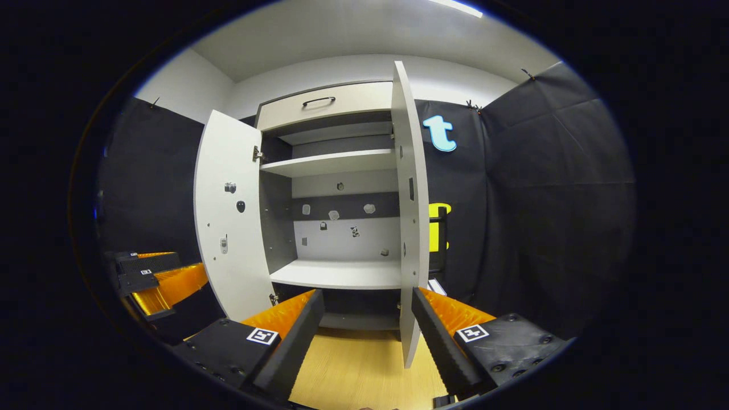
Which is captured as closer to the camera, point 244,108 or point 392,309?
point 392,309

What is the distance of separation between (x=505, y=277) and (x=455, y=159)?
94.7 cm

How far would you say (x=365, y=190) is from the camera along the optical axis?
0.799 metres

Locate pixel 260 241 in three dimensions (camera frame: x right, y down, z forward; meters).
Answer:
(-0.367, 0.125, 0.554)

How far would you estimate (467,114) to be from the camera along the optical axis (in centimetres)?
104.7

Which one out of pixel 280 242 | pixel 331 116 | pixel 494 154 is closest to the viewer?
pixel 331 116

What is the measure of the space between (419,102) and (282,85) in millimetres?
1117

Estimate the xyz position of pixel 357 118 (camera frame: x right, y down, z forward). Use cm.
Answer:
(-3.0, -36.6, 57.6)

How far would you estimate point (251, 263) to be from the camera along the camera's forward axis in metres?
0.484

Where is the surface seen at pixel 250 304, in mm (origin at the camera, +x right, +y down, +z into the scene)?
(-380, 358, 438)

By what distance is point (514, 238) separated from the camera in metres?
0.824

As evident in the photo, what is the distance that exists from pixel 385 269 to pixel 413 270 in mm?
380

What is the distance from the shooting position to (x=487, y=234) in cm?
106.7

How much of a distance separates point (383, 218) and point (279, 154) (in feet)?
1.870

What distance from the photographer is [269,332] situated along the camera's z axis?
2.62 inches

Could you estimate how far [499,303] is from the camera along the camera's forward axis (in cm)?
82.7

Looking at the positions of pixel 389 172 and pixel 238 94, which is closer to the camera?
pixel 389 172

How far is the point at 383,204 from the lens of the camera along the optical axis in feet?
2.593

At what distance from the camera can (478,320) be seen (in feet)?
0.246

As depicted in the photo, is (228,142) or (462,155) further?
(462,155)

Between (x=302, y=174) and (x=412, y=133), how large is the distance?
64.2 cm

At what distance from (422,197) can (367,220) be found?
1.868ft

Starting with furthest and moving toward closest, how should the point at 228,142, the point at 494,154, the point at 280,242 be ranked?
the point at 494,154 → the point at 280,242 → the point at 228,142
